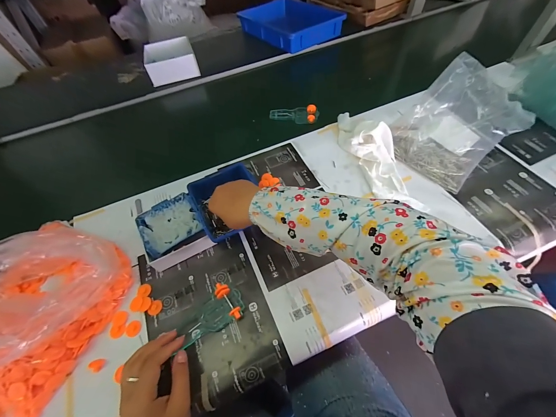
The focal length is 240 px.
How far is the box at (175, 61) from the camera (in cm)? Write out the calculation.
Opposite edges: (144, 67), (194, 54)
Real size: about 17.0 cm
Apparent size = sqrt((194 - 144)^2 + (67 - 54)^2) = 52 px
Distance = focal length * real size / apparent size = 240 * 17.0 / 52 = 78.5 cm
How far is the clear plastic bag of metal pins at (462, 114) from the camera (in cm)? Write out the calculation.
Opposite edges: (488, 71), (400, 161)
Real size: about 25.4 cm
Apparent size = sqrt((488 - 400)^2 + (161 - 71)^2) = 126 px
Distance = focal length * real size / apparent size = 240 * 25.4 / 126 = 48.4 cm
